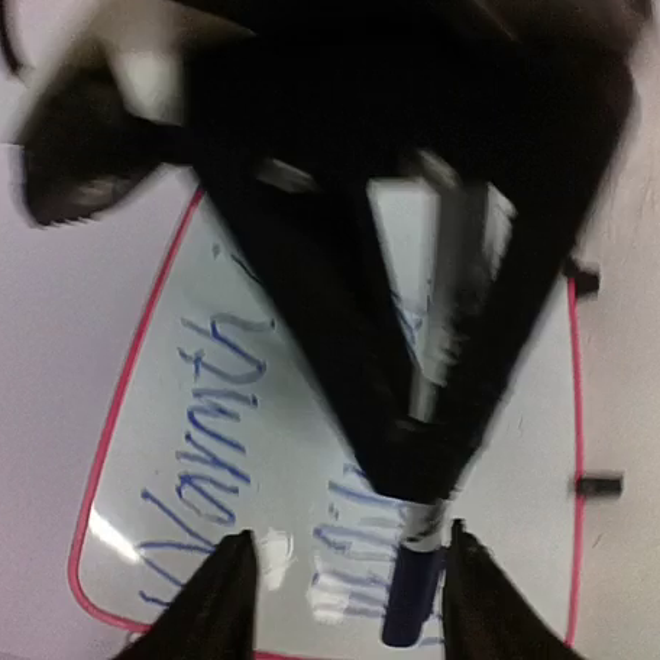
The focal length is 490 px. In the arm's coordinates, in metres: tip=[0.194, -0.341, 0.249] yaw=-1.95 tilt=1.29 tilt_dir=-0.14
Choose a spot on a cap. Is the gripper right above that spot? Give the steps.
Cap: pixel (410, 595)
Where the gripper would land: (399, 564)
Offset right in the image ≈ -0.001 m
Offset up in the image ≈ -0.008 m
Image right, in the arm's axes = (cos(yaw), sin(yaw)) = (cos(-1.95), sin(-1.95)) = (-0.370, -0.929)
Image up, in the arm's axes = (-sin(yaw), cos(yaw)) = (0.929, -0.370)
Move = offset right * image right + offset up * image up = -0.001 * (-0.370, -0.929) + (-0.008) * (0.929, -0.370) = (-0.007, 0.004) m
Goal = tip + move = (0.194, -0.341) + (-0.007, 0.004) = (0.187, -0.337) m
Length of the move = sqrt((-0.007)^2 + 0.004^2) = 0.008 m
Lined up (within 0.02 m)? 0.008 < 0.02, so yes
